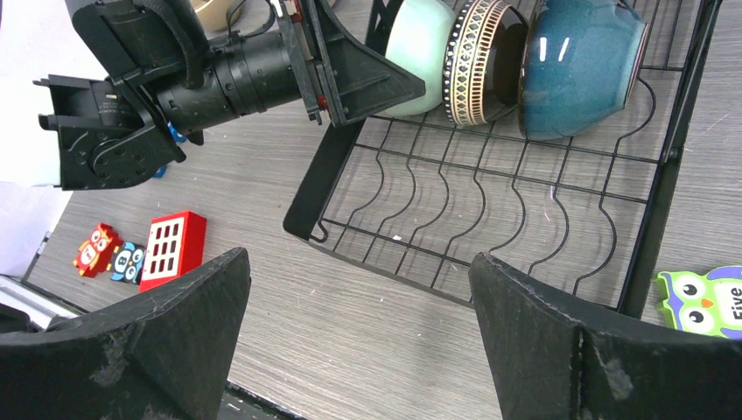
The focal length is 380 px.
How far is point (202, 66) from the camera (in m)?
0.269
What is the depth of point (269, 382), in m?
0.386
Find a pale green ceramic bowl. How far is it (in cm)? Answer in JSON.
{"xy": [423, 21], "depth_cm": 31.8}
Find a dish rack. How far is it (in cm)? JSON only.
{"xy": [426, 192], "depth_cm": 38.6}
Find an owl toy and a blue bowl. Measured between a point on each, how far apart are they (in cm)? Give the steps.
Owl toy: at (127, 262), depth: about 49.8 cm
Blue bowl: at (585, 43), depth: about 25.1 cm
Gap in the image plane: about 49.7 cm
Depth gap = 49.8 - 25.1 = 24.7 cm
Total distance = sqrt(gap in the image plane^2 + depth gap^2) = sqrt(49.7^2 + 24.7^2) = 55.5 cm
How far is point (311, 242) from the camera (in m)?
0.415
